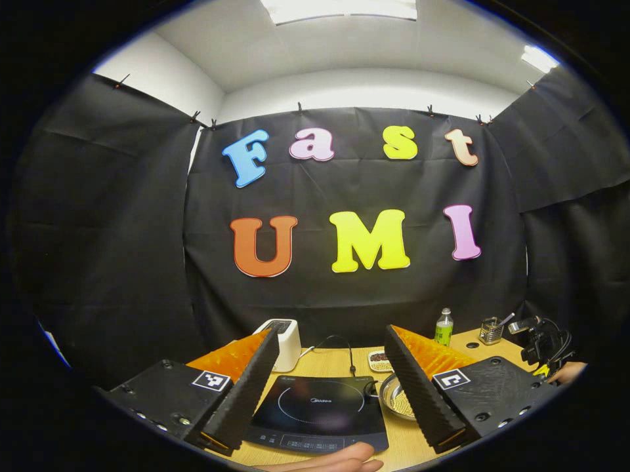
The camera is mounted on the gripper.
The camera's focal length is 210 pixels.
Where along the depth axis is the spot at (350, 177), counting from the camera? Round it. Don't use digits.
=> Eighty-nine centimetres.
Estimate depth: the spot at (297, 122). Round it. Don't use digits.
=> Ninety-four centimetres.
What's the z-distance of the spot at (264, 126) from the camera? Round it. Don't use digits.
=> Ninety-four centimetres.
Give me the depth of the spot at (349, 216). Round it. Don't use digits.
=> Eighty-seven centimetres.
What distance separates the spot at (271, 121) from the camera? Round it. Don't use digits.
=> Ninety-four centimetres.
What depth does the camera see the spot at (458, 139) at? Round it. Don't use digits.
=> Eighty-six centimetres.
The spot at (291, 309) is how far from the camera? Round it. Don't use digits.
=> Eighty-two centimetres.
